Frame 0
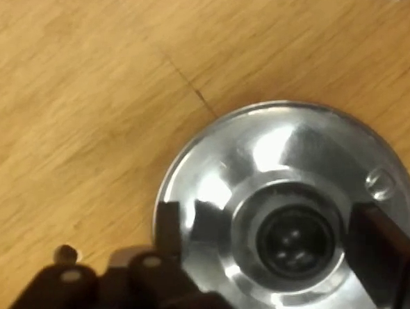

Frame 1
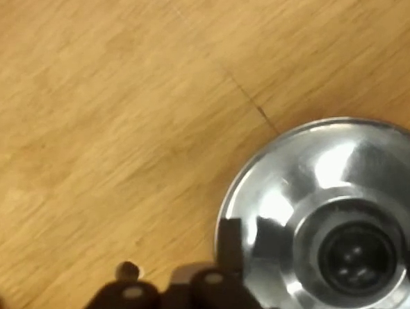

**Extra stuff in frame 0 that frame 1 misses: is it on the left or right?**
right

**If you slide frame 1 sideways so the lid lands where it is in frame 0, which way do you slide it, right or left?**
left

